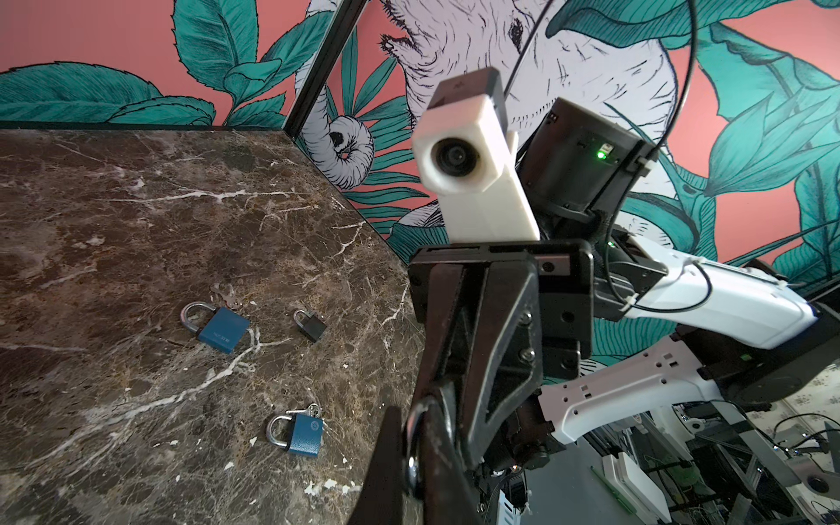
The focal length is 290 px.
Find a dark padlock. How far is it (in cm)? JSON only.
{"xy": [307, 321], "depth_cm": 43.8}
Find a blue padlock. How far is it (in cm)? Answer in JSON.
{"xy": [225, 327], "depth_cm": 35.5}
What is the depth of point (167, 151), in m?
0.473
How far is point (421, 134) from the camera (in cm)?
12.1
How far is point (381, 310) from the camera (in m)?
0.571
